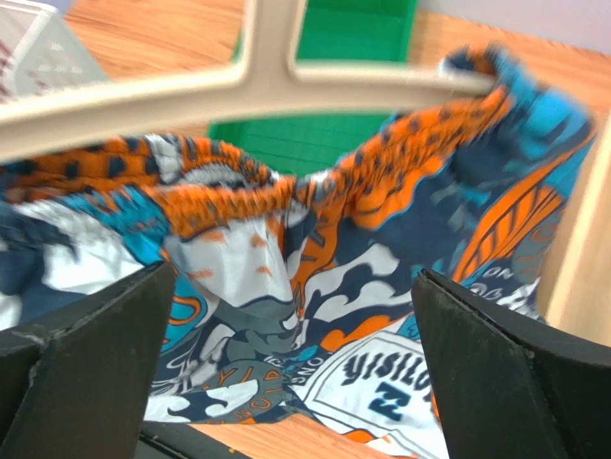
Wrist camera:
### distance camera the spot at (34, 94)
36.6 centimeters

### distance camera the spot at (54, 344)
7.7 centimeters

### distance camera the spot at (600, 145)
51.9 centimeters

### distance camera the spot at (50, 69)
37.4 centimeters

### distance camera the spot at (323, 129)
60.8 centimeters

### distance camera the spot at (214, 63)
66.4 centimeters

